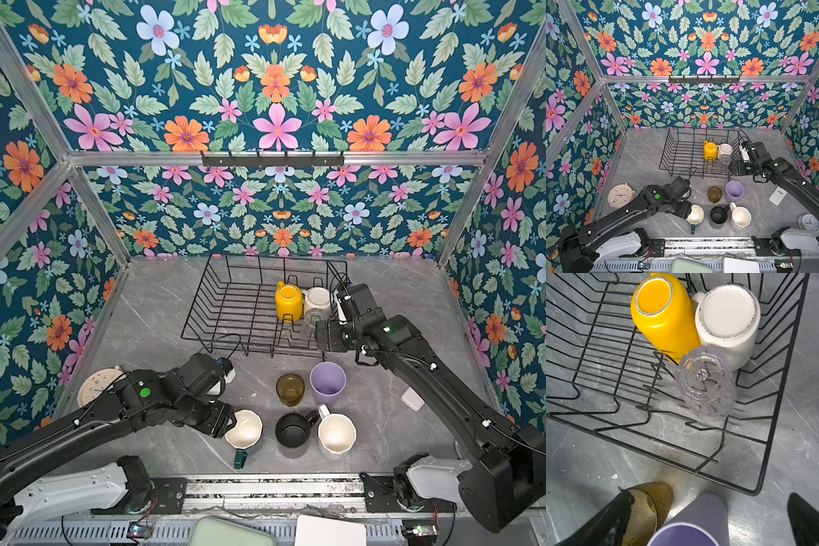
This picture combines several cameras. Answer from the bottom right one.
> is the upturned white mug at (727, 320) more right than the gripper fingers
Yes.
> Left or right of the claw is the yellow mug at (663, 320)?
Looks like left.
